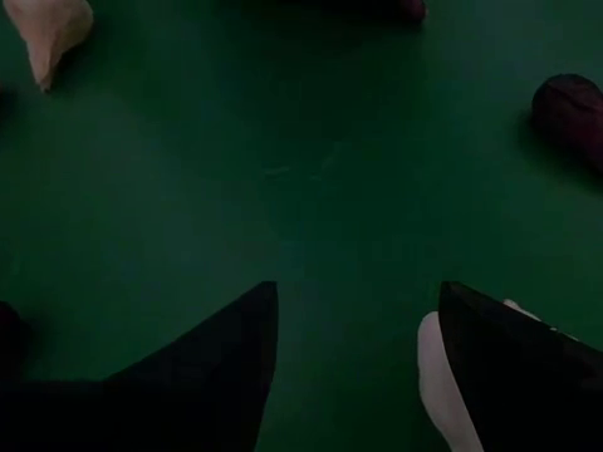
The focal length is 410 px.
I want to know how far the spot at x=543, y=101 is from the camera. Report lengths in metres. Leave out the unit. 0.192
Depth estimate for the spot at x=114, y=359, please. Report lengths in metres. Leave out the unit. 0.186
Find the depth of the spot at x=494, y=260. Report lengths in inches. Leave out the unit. 7.0
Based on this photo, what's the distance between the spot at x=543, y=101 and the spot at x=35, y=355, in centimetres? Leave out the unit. 26.8
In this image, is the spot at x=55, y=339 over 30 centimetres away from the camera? no
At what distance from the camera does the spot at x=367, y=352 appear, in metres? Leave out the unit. 0.169
